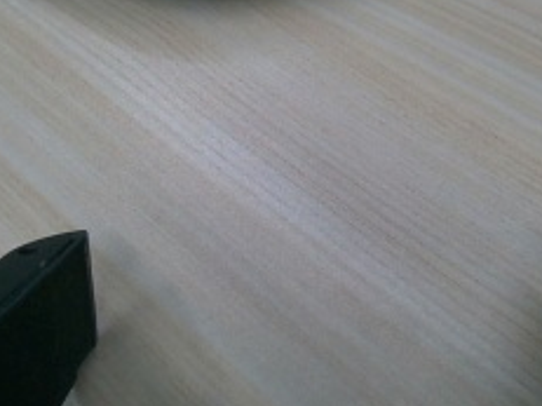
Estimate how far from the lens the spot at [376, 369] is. 98mm
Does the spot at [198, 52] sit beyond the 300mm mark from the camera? no
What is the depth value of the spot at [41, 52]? 138mm
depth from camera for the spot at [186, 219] 114mm
